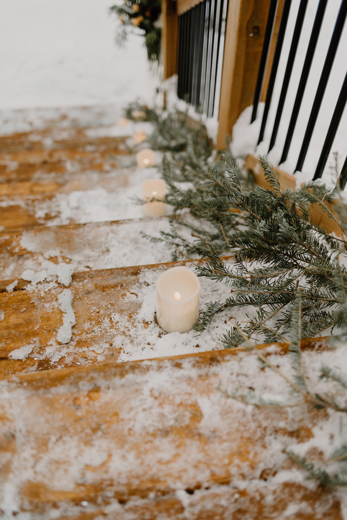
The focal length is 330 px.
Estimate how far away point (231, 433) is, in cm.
60.1
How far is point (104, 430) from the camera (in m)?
0.605
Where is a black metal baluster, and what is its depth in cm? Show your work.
Location: (192, 50)
Opposite edges: (190, 102), (193, 7)
Size in the image = √((193 - 190)² + (102 - 7)²) = 95 px
True size ≈ 62.0 cm
Depth = focal length · true size / size in the image = 330 · 62.0 / 95 = 215.4 cm
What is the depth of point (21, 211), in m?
1.594
